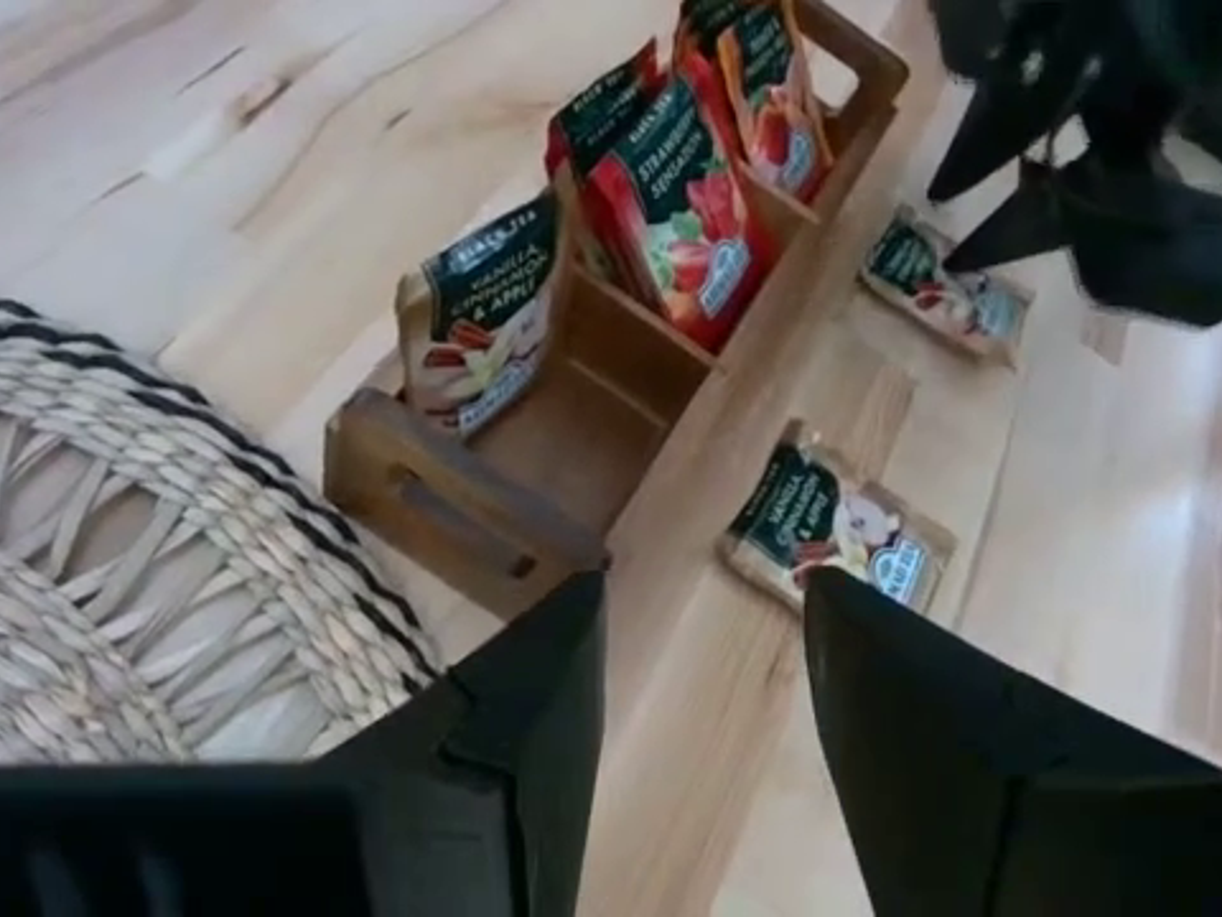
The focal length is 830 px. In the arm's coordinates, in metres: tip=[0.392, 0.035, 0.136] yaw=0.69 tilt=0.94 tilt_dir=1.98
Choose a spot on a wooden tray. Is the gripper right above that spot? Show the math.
Wooden tray: pixel (497, 508)
Where the gripper would land: (498, 783)
Offset right in the picture ≈ -0.018 m
Offset up in the picture ≈ 0.046 m
Picture right, in the arm's axes = (cos(yaw), sin(yaw)) = (cos(0.69), sin(0.69)) = (0.771, 0.637)
Picture up, in the arm's axes = (-sin(yaw), cos(yaw)) = (-0.637, 0.771)
Move = offset right × picture right + offset up × picture up = -0.018 × (0.771, 0.637) + 0.046 × (-0.637, 0.771) = (-0.043, 0.024) m
New position = tip + move = (0.392, 0.035) + (-0.043, 0.024) = (0.349, 0.059) m
Length of the move = √((-0.043)² + 0.024²) = 0.049 m
Lined up (within 0.02 m)? 0.049 ≥ 0.02, so no
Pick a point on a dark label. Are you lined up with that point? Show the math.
Dark label: pixel (487, 271)
Where the gripper would land: (498, 783)
Offset right in the picture ≈ -0.029 m
Offset up in the picture ≈ 0.097 m
Picture right, in the arm's axes = (cos(yaw), sin(yaw)) = (cos(0.69), sin(0.69)) = (0.771, 0.637)
Picture up, in the arm's axes = (-sin(yaw), cos(yaw)) = (-0.637, 0.771)
Move = offset right × picture right + offset up × picture up = -0.029 × (0.771, 0.637) + 0.097 × (-0.637, 0.771) = (-0.084, 0.056) m
New position = tip + move = (0.392, 0.035) + (-0.084, 0.056) = (0.308, 0.091) m
Length of the move = √((-0.084)² + 0.056²) = 0.101 m
Lined up (within 0.02 m)? 0.101 ≥ 0.02, so no
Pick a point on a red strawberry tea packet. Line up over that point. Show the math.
Red strawberry tea packet: pixel (691, 238)
Where the gripper would land: (498, 783)
Offset right in the picture ≈ 0.033 m
Offset up in the picture ≈ 0.147 m
Picture right, in the arm's axes = (cos(yaw), sin(yaw)) = (cos(0.69), sin(0.69)) = (0.771, 0.637)
Picture up, in the arm's axes = (-sin(yaw), cos(yaw)) = (-0.637, 0.771)
Move = offset right × picture right + offset up × picture up = 0.033 × (0.771, 0.637) + 0.147 × (-0.637, 0.771) = (-0.068, 0.134) m
New position = tip + move = (0.392, 0.035) + (-0.068, 0.134) = (0.324, 0.169) m
Length of the move = √((-0.068)² + 0.134²) = 0.150 m
Lined up to begin with (within 0.02 m)? 0.150 ≥ 0.02, so no
